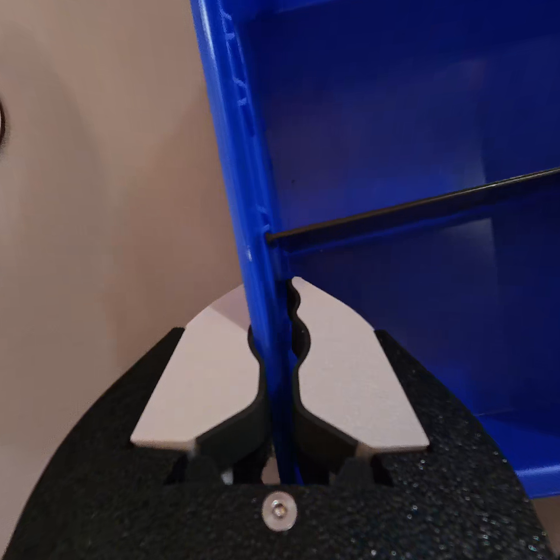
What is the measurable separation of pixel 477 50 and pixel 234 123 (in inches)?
6.84

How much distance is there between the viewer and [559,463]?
158mm

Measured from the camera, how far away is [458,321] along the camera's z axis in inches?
7.44

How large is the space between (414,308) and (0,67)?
11.88 inches

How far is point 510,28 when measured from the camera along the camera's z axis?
188 mm

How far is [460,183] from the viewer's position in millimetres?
189

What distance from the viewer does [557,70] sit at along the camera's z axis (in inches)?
7.41

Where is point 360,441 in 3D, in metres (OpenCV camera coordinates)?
(0.017, 0.035, 0.061)

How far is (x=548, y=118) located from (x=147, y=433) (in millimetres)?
259

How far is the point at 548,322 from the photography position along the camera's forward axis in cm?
18.6

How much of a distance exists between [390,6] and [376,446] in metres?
0.233

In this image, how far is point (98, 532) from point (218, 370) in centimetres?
4.0

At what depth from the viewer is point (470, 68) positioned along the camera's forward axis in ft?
0.615

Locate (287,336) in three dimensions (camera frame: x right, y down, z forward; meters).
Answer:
(0.003, 0.026, 0.129)

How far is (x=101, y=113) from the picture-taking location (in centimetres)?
19.7

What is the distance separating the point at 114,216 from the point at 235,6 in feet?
0.450

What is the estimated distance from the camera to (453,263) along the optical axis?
7.45 inches

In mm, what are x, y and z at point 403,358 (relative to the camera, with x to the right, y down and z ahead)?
(35, 23, 84)
